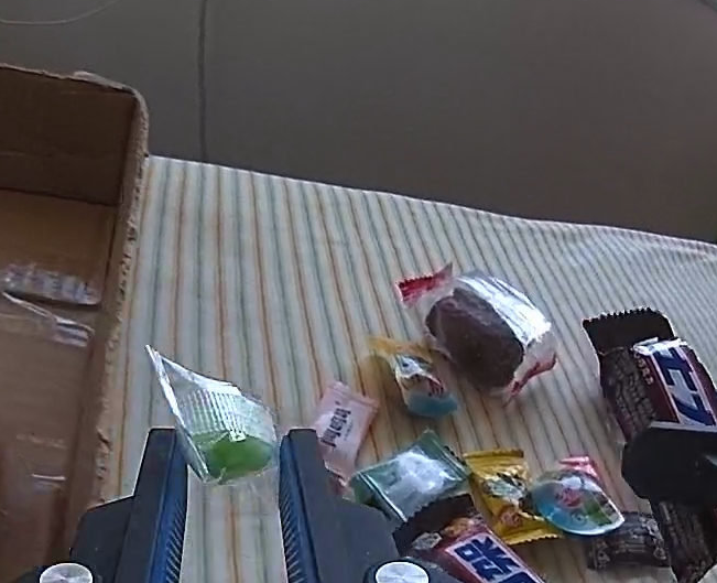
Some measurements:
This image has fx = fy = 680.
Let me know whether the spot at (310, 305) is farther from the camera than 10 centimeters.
yes

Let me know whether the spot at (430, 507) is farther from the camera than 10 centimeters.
yes

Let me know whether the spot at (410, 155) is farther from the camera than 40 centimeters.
yes

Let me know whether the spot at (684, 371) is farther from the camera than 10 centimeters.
yes

